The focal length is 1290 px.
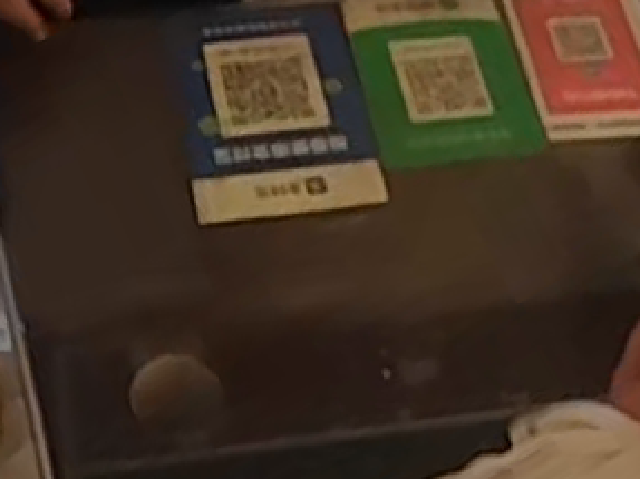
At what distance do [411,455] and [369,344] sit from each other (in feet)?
0.286

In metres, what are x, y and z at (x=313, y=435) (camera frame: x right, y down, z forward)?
(-0.004, 0.113, 0.743)

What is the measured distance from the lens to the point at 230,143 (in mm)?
870

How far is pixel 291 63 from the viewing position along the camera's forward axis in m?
0.913

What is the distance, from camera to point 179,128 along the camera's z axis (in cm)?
87.6

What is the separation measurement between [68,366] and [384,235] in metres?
0.228

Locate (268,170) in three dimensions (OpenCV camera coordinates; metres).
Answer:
(-0.034, -0.046, 0.857)

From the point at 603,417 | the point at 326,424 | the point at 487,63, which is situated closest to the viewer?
the point at 603,417

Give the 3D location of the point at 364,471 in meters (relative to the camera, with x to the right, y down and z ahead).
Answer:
(0.025, 0.131, 0.725)

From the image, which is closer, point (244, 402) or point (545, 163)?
point (244, 402)

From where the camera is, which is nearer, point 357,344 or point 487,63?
point 357,344

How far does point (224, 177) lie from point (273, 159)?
0.037m

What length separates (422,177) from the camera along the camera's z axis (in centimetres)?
86.5

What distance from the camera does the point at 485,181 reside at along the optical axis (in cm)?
87.5

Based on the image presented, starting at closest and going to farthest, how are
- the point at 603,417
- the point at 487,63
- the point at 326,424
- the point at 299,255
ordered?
the point at 603,417, the point at 326,424, the point at 299,255, the point at 487,63

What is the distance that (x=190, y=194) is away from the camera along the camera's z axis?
33.41 inches

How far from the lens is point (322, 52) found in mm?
920

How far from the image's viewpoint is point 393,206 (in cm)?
85.4

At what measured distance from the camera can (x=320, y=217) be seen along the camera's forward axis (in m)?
0.840

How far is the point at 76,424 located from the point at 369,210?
24.2 centimetres

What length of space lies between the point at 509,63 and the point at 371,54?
99mm

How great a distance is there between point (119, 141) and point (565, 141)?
0.999 ft

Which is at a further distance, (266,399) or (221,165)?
(221,165)
